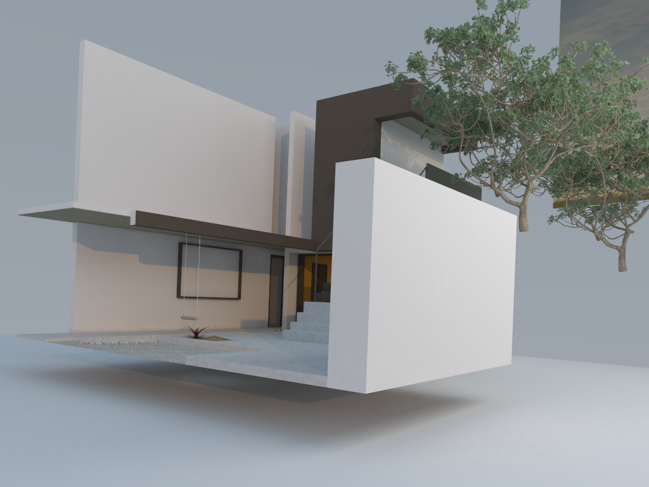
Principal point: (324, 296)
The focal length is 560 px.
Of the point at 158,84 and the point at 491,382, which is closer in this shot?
the point at 491,382

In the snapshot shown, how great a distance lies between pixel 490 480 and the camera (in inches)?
198

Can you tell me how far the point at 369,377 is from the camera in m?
5.63

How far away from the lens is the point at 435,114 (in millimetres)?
10522

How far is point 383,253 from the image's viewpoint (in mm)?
5763

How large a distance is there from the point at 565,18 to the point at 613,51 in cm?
262

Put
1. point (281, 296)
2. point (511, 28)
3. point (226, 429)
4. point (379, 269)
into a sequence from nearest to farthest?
point (379, 269), point (226, 429), point (511, 28), point (281, 296)

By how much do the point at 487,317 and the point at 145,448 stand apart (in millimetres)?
4951

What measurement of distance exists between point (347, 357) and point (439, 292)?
1.73 metres

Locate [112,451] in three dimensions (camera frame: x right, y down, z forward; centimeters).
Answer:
(-207, 151, 547)

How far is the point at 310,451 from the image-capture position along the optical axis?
5.75 meters

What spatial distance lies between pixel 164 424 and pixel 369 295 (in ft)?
9.85

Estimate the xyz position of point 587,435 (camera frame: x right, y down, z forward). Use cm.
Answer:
(325, 172, 691)

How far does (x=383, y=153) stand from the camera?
13.3 metres

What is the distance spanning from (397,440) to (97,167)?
28.0 ft

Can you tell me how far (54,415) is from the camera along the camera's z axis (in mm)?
6891

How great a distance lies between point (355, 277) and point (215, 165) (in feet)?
30.1

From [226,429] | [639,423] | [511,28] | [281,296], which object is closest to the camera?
[226,429]

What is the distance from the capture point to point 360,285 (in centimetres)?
565

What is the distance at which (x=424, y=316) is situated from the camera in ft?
21.4

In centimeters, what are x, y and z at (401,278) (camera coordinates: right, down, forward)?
(84, -19, 607)

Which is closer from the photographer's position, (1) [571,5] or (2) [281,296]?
(2) [281,296]

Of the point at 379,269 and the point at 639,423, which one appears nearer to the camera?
the point at 379,269
